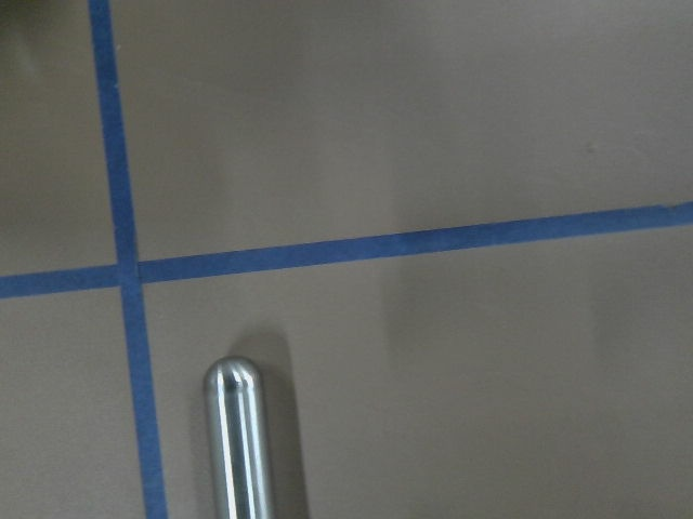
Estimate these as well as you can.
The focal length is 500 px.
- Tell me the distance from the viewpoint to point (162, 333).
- 0.221 metres
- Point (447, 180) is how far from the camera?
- 0.218 metres
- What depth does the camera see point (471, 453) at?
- 0.215 metres
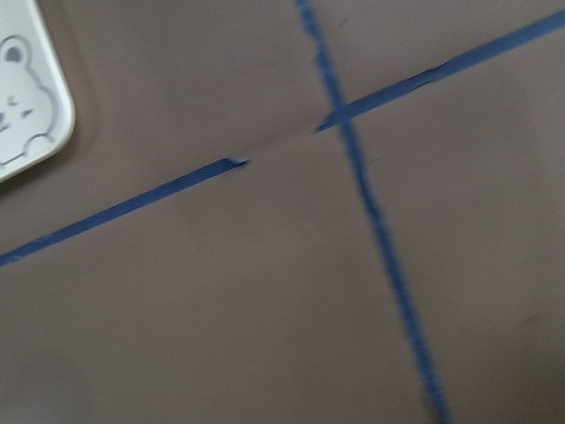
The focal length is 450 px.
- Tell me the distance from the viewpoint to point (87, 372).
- 0.378 metres
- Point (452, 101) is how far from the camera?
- 0.298 metres
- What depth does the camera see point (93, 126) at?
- 0.365 metres
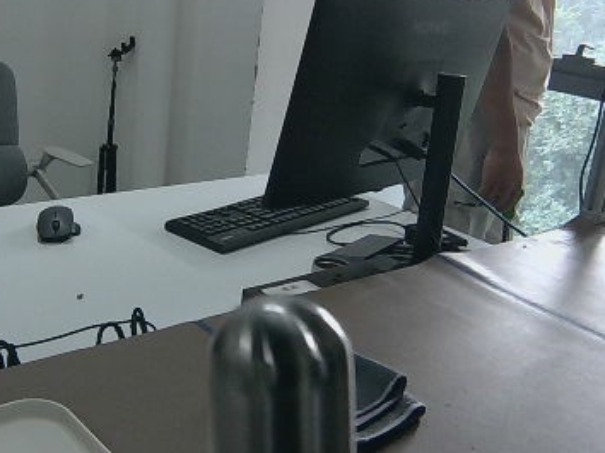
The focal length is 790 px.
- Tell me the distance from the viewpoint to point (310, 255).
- 1.359 metres
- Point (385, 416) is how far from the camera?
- 0.699 metres
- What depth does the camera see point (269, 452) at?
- 0.107 metres
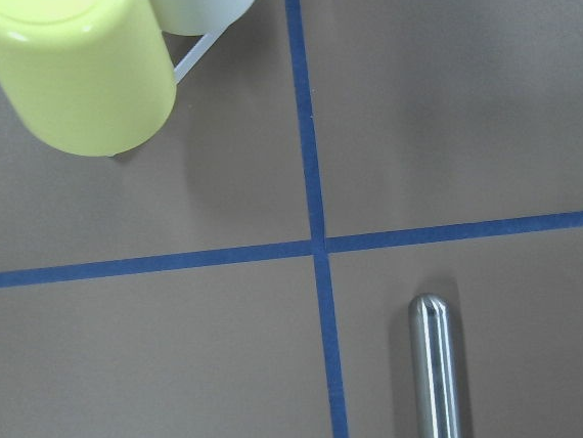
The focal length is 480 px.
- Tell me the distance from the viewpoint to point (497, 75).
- 0.304 metres
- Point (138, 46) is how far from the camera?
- 0.187 metres
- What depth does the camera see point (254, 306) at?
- 0.303 metres
